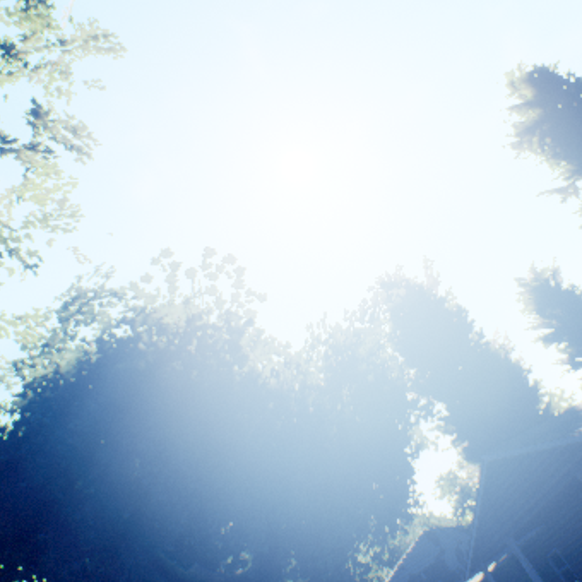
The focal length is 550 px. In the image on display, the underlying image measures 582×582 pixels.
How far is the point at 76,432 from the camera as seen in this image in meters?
30.3

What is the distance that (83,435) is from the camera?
2843 centimetres

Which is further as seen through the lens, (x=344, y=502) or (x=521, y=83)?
(x=344, y=502)

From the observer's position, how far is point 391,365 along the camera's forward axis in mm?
29260

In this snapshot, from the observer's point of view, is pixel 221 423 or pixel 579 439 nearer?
pixel 579 439

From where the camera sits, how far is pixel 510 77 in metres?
31.3

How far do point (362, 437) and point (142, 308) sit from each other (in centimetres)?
1516

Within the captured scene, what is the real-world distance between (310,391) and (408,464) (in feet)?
23.6

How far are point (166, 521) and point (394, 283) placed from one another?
18174 mm

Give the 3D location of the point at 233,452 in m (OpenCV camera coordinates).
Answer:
(-2.36, 7.18, 26.12)

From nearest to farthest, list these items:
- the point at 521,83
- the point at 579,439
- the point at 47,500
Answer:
the point at 579,439 → the point at 47,500 → the point at 521,83

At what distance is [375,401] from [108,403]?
43.0 ft

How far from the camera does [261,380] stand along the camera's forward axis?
3428 cm

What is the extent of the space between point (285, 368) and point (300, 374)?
1197 mm

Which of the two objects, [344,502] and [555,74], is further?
[344,502]

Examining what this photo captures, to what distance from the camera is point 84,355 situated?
32048 millimetres

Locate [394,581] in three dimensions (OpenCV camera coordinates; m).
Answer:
(8.18, 21.73, 42.84)

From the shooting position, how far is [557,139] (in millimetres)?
29970

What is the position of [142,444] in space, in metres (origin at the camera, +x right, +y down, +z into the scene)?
(-8.01, 8.44, 33.17)

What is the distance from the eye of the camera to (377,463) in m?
31.6

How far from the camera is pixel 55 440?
33.1 m

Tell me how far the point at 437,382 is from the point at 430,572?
20.5 metres

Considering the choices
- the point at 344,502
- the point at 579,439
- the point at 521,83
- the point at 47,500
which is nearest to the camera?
the point at 579,439
